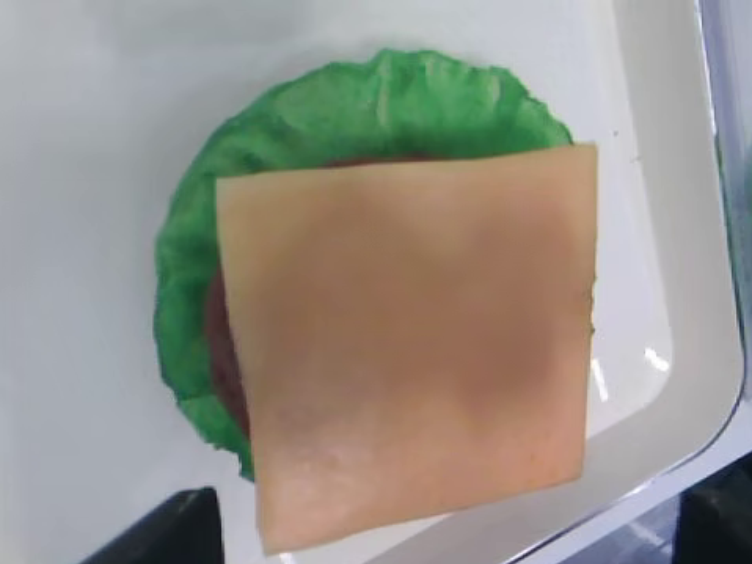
Relative to where the gripper currently aims, the cheese lies 0.008 m to the left and 0.017 m up.
The cheese lies ahead of the gripper tips, along the gripper axis, by 0.060 m.
